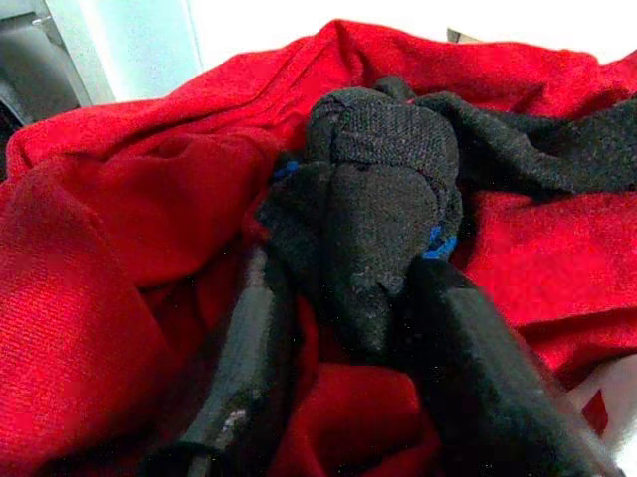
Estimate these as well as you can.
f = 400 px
[request] Where along the depth axis is the spot at (258,310), counting from the camera?
(A) 4.8 centimeters
(B) 9.9 centimeters
(C) 3.3 centimeters
(D) 6.9 centimeters
[reply] D
[request] What's the range from the camera to the black sock @ (383,189)?
(A) 13.5 centimeters
(B) 5.1 centimeters
(C) 8.3 centimeters
(D) 3.1 centimeters
[reply] C
[request] Camera-to-spot at (418,327) range?
(A) 3.5 centimeters
(B) 7.2 centimeters
[reply] B
[request] is the spot at (398,243) further away than 20 centimeters from cam
(A) Yes
(B) No
[reply] B
[request] which one closer to camera, the spot at (81,19) or the spot at (219,290)?
(A) the spot at (219,290)
(B) the spot at (81,19)
[reply] A
